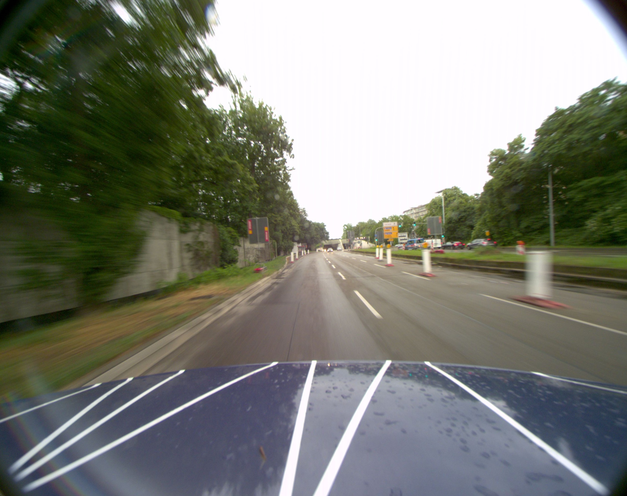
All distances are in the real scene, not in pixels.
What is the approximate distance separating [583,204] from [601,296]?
30923mm

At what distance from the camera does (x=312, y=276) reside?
13.1m

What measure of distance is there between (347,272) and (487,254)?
878cm

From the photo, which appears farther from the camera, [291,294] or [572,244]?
[572,244]

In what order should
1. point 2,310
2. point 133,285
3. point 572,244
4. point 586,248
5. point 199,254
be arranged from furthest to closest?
point 572,244, point 586,248, point 199,254, point 133,285, point 2,310

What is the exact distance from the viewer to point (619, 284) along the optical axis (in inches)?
258

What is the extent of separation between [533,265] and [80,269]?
1013 cm

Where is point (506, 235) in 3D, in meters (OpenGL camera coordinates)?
(29.62, 2.37, -33.99)

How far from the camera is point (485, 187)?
35.5 meters

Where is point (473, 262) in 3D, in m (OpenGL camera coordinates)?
(9.31, -0.70, -12.92)

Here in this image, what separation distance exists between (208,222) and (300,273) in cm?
761

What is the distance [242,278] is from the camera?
39.3 feet

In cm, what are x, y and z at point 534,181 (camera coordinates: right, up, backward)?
(3160, 990, -3169)

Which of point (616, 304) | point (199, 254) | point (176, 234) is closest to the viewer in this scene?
point (616, 304)

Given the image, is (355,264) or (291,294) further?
(355,264)

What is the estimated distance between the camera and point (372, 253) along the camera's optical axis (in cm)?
3682

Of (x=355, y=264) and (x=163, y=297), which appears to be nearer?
(x=163, y=297)

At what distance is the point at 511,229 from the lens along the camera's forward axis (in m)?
33.8

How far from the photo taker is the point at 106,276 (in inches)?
215

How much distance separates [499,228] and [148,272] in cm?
4492

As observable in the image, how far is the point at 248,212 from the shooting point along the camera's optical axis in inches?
1087

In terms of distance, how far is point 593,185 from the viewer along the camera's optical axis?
2434cm

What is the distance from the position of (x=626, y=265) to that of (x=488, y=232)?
3562cm
